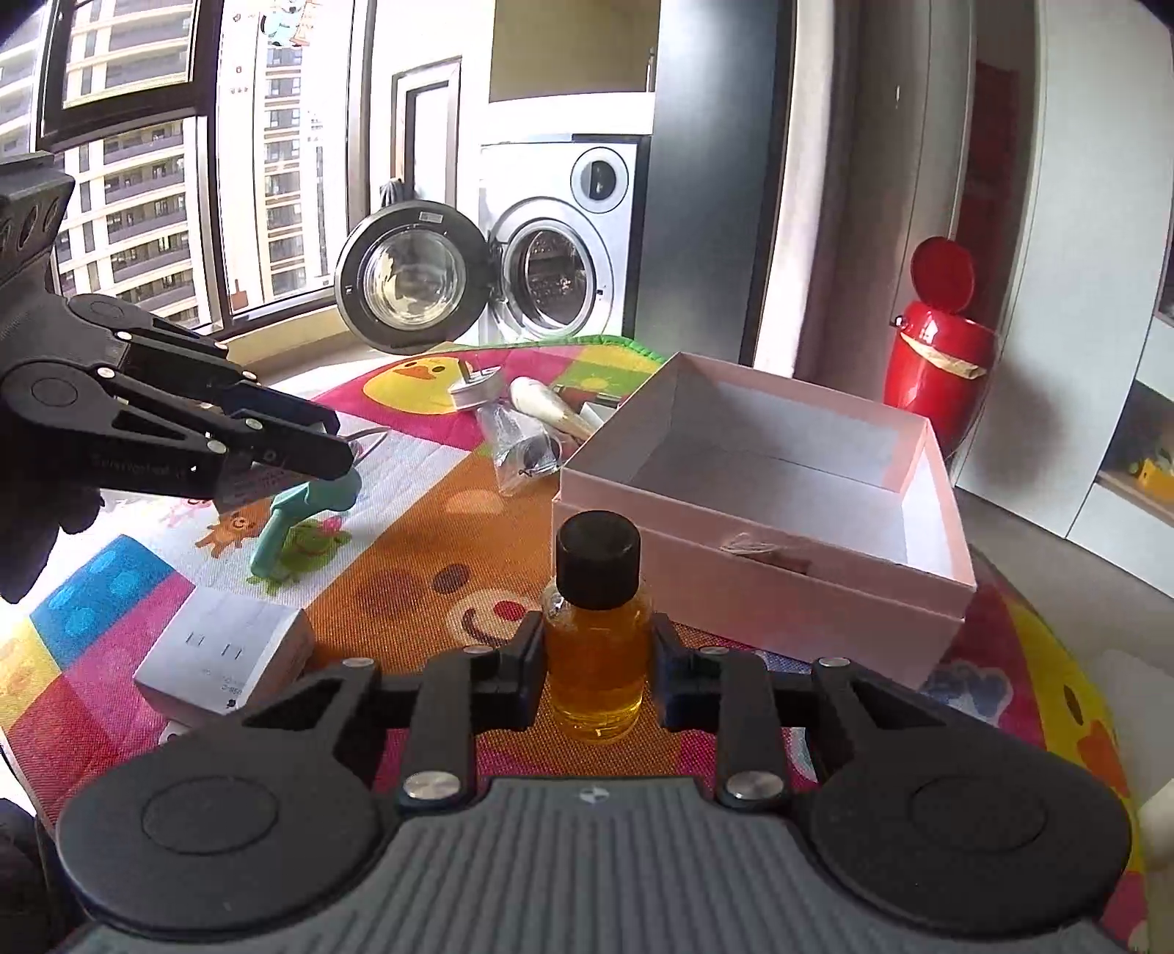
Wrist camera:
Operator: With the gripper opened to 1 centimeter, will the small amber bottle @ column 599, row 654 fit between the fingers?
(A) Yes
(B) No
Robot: B
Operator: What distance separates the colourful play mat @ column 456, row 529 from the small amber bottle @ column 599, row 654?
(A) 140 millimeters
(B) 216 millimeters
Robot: B
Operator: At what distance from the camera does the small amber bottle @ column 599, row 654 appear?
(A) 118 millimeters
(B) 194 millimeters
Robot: A
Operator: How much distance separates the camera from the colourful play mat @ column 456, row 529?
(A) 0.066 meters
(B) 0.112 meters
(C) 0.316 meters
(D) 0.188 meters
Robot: C
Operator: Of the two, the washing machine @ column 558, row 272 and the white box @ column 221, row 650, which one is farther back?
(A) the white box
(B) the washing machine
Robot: B
